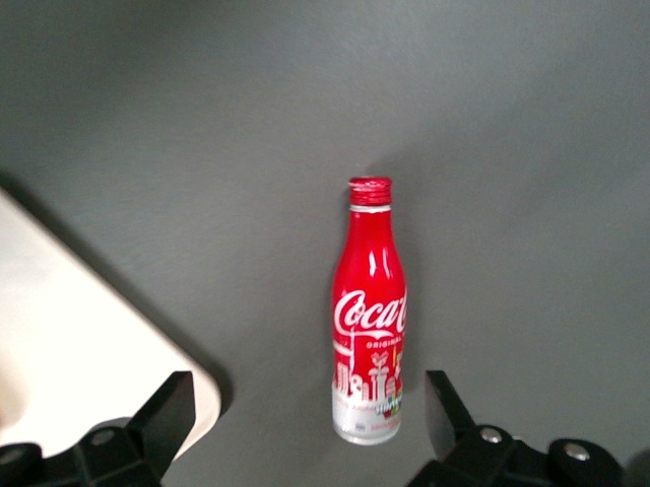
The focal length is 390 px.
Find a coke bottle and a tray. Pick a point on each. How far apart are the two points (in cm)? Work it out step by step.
Coke bottle: pixel (368, 325), depth ~ 25.0 cm
Tray: pixel (82, 325), depth ~ 30.0 cm
Gap across the image ~ 21.6 cm
Depth gap = 30.0 - 25.0 = 5.0 cm
Total distance = sqrt(gap across the image**2 + depth gap**2) = sqrt(21.6**2 + 5.0**2) = 22.2 cm
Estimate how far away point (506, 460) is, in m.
0.086
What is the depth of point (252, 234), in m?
0.288
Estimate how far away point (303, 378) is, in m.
0.315
